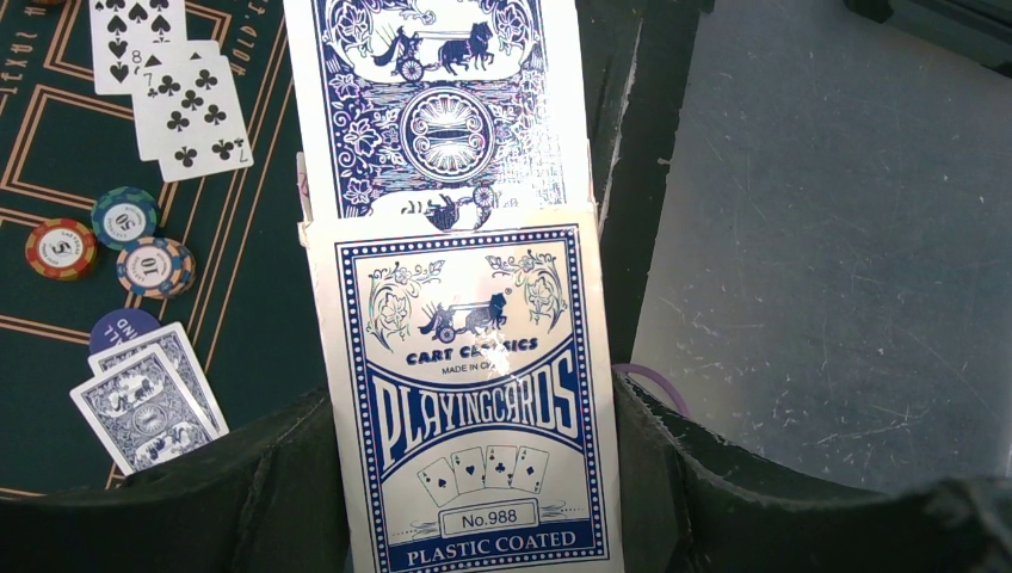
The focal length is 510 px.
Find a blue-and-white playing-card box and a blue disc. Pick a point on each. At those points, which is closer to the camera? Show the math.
Blue-and-white playing-card box: at (462, 313), depth ≈ 11.4 cm
Blue disc: at (124, 325), depth ≈ 35.4 cm
Compare the depths: 11.4 < 35.4
Closer to the camera: blue-and-white playing-card box
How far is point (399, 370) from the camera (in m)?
0.112
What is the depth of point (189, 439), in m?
0.356
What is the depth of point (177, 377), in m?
0.356
